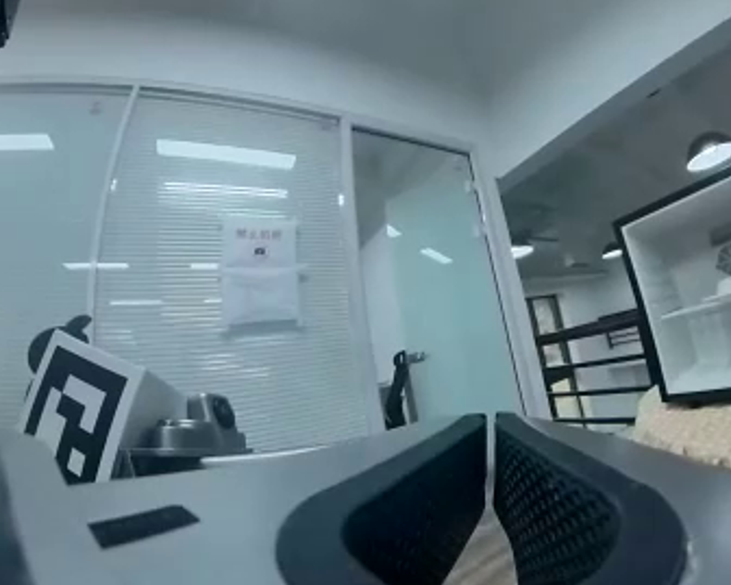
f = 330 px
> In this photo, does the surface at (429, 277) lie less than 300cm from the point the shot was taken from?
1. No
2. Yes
2
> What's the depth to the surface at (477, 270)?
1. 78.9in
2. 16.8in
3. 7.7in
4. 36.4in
1
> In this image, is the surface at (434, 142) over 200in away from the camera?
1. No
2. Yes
1
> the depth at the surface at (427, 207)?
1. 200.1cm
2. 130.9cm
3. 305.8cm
1
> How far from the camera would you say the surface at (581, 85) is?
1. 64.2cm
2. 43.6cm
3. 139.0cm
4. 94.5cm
3
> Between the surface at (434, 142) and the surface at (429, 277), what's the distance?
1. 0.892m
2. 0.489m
1
